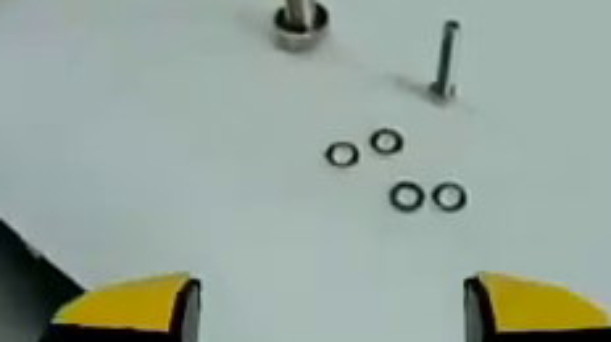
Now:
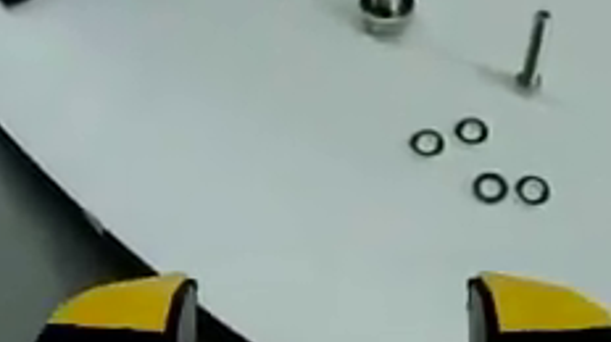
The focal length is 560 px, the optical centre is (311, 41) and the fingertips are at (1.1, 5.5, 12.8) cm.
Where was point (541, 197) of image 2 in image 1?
[458, 203]
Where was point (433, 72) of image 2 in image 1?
[347, 85]
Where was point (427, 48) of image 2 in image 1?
[341, 62]
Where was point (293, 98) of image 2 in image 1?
[211, 116]
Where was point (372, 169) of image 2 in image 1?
[288, 183]
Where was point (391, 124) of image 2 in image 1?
[306, 138]
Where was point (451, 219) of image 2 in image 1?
[369, 229]
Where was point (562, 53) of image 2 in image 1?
[476, 63]
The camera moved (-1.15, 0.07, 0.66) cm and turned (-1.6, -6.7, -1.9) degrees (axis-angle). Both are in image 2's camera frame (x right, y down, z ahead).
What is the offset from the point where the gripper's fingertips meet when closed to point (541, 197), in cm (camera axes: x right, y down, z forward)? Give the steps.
Same point in image 1: (458, 203)
Lens distortion: too large to triangulate
Depth by eye ≈ 27.0 cm
Right of the camera ≈ 12.2 cm
Down from the camera ≈ 8.3 cm
Offset = (right, down, depth) − fingertips = (12.2, 8.3, 27.0) − (1.1, 5.5, 12.8) = (11.1, 2.8, 14.2) cm
Between the fingers? no
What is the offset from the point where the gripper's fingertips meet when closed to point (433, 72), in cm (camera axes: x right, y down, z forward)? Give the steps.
Same point in image 1: (347, 85)
Lens distortion: too large to triangulate
Depth by eye ≈ 34.0 cm
Right of the camera = (x − centre x) × depth / focal length = (433 − 311) × 34.0 / 560 = 7.4 cm
Down from the camera = (y − centre y) × depth / focal length = (72 − 41) × 34.0 / 560 = 1.9 cm
Offset = (right, down, depth) − fingertips = (7.4, 1.9, 34.0) − (1.1, 5.5, 12.8) = (6.3, -3.6, 21.2) cm
Between the fingers? no
